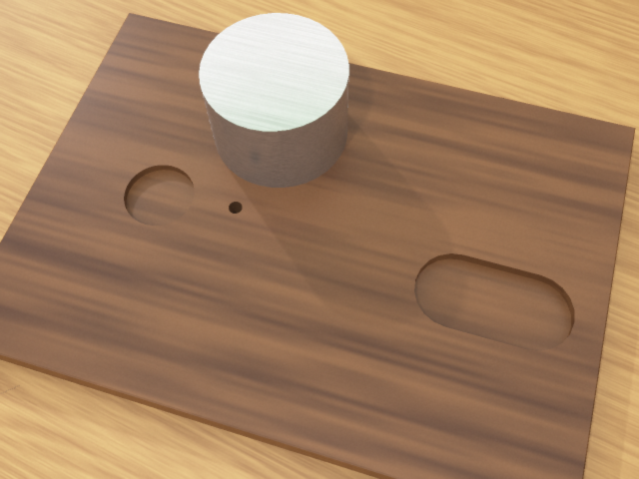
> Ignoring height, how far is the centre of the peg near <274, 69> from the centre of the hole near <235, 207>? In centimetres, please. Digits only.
4
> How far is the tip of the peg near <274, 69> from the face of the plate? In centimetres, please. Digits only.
4
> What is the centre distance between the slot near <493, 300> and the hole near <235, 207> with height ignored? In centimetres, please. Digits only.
10
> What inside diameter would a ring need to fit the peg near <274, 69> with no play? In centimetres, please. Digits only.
5
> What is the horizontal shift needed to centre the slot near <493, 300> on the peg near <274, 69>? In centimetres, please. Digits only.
11
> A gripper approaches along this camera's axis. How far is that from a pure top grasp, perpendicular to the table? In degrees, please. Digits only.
27
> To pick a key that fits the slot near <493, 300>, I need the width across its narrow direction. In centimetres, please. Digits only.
3
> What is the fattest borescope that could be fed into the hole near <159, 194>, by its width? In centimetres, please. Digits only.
3
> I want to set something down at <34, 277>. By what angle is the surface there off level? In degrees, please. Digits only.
0
